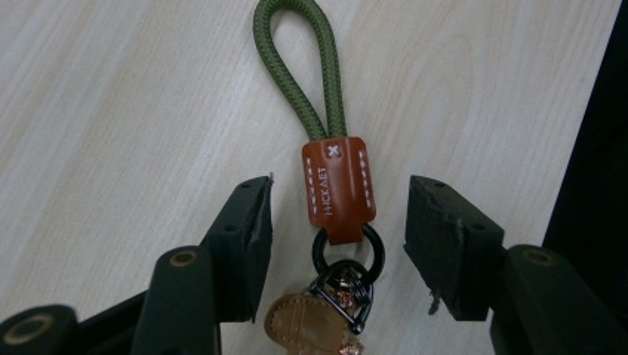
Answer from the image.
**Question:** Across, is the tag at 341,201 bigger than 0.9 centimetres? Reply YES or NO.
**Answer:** YES

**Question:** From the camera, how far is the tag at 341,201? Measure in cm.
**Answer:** Approx. 11.5 centimetres

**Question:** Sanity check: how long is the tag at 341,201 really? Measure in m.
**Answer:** Approx. 0.038 metres

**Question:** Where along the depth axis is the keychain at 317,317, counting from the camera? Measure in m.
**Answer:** Approx. 0.108 metres

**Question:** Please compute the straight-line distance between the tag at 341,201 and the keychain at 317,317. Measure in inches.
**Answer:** Approx. 1.6 inches

